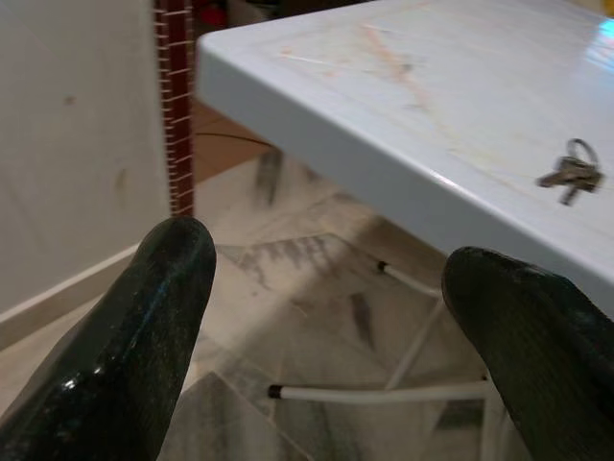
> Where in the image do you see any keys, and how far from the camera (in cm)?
x=571, y=173, 24.0 centimetres
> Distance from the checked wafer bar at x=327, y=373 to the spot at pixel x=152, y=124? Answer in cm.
Not in frame
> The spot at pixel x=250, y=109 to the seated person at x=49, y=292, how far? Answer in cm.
Not in the image
